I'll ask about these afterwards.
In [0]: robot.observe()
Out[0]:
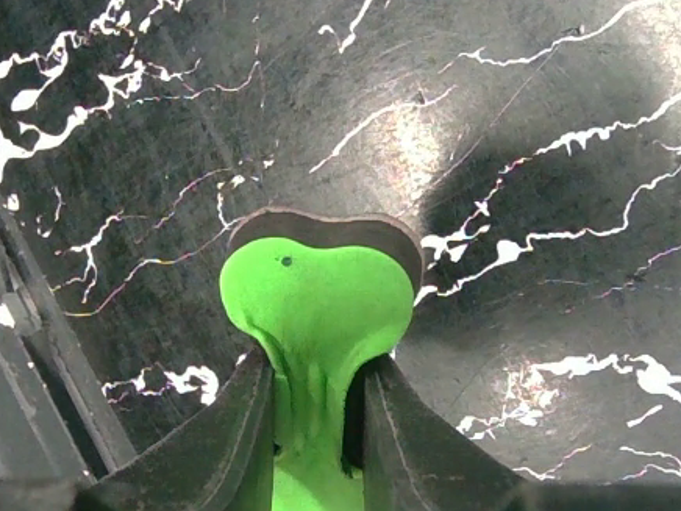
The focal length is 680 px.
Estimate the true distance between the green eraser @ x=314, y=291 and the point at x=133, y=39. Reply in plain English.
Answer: Estimated: 158 millimetres.
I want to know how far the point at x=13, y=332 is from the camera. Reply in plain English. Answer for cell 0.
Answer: 296 millimetres, roughly.
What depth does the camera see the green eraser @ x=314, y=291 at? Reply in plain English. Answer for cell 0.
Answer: Approximately 120 millimetres.
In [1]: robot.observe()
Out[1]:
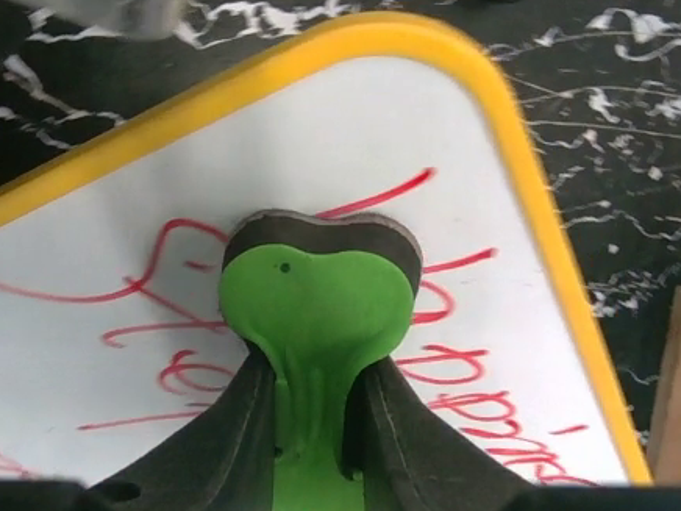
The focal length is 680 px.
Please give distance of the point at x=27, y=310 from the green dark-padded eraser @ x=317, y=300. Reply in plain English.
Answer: Approximately 70 millimetres.
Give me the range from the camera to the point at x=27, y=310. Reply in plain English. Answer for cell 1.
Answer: About 147 millimetres from the camera.
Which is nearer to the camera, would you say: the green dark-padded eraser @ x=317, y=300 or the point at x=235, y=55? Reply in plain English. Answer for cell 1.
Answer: That's the green dark-padded eraser @ x=317, y=300.
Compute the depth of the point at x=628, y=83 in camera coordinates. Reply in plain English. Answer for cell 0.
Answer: About 184 millimetres from the camera.
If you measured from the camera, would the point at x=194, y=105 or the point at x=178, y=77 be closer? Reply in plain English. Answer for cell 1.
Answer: The point at x=194, y=105 is closer.
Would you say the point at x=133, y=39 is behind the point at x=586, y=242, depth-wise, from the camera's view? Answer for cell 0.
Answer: yes
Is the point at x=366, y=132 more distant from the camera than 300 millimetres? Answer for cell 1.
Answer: no
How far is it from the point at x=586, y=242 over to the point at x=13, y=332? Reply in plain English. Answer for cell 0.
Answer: Around 241 millimetres.
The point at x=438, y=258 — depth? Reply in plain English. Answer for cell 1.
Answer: It's about 139 millimetres away.
